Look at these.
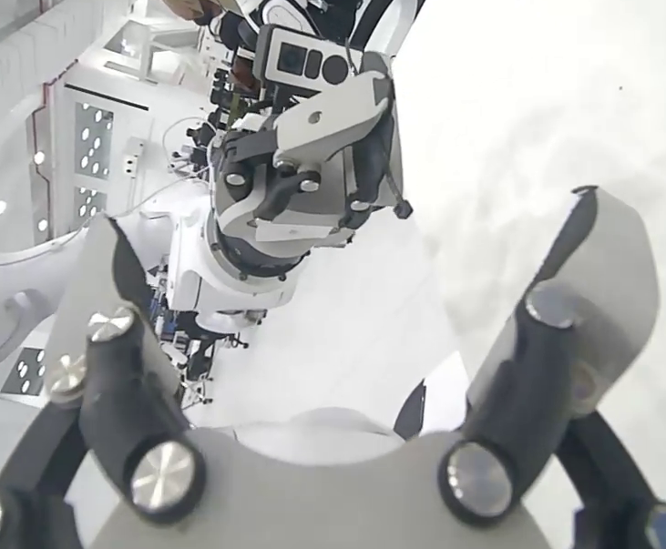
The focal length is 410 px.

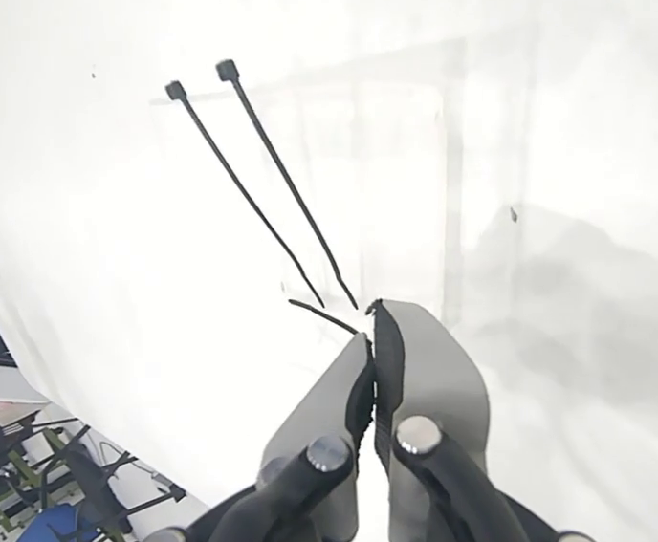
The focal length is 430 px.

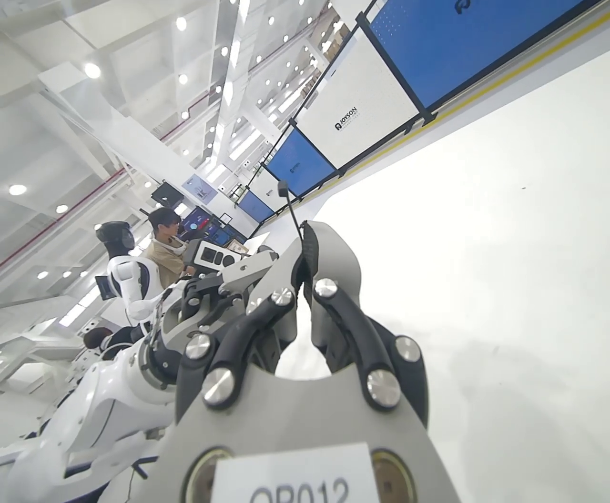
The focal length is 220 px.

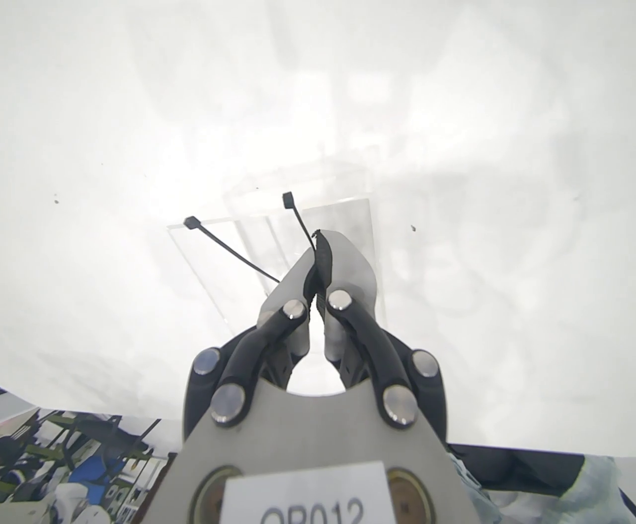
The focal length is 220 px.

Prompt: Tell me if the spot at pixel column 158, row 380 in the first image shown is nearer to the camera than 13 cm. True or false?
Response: true

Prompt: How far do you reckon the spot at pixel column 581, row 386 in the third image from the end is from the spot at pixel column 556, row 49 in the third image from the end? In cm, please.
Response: 9.6 cm

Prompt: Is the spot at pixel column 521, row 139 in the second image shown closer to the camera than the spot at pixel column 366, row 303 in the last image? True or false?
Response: false

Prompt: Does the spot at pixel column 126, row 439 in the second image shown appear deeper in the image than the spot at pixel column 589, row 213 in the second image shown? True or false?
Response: true

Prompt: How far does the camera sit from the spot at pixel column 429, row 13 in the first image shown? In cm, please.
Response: 44.2 cm

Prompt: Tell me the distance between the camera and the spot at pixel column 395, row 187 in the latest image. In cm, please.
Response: 11.1 cm

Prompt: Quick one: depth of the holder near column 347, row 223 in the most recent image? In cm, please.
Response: 12.7 cm

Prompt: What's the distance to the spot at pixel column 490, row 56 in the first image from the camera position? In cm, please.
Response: 32.1 cm

